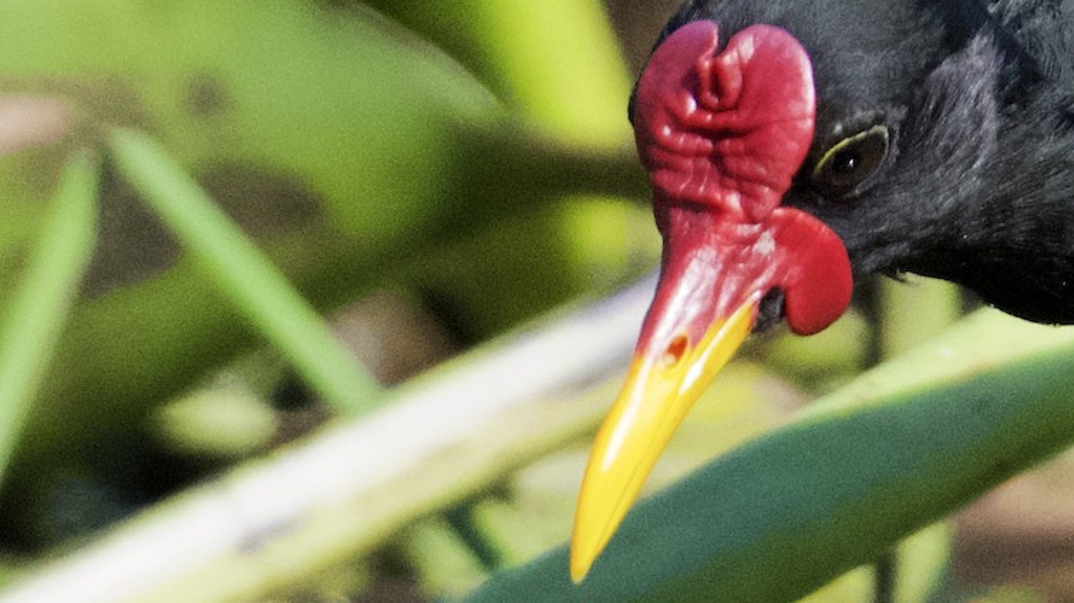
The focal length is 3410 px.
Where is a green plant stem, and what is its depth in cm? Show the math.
Position in the image: (246, 272)
Opposite edges: (113, 130), (366, 408)
Size in the image = sqrt((366 - 113)^2 + (408 - 130)^2) = 376 px
Physical size ≈ 3.4 cm
Depth = focal length * physical size / size in the image = 3410 * 3.4 / 376 = 30.8 cm
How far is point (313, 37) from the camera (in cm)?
35.1
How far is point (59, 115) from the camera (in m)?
0.33
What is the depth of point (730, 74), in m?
0.24
